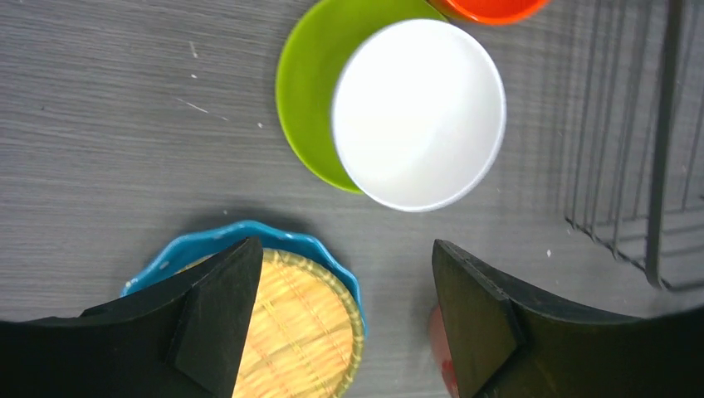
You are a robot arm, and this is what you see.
Left or right: which way does the blue plate at [198, 245] travel to reach the white bowl at [418, 101] in this shot?
right
Assuming the blue plate at [198, 245] stays put, should the white bowl at [418, 101] be carried down or up in the picture to reach it?
down
Going straight, would the gripper come within 0.03 meters of the lime-green plate at [338, 24]? (yes/no)
yes
Suppose the gripper extends 0.09 meters forward. Do the fingertips end up beyond the point level with the lime-green plate at [338, 24]? (yes/no)
no
Moving the gripper 0.15 meters ahead, are its fingertips left short of the white bowl at [418, 101]? (yes/no)
no
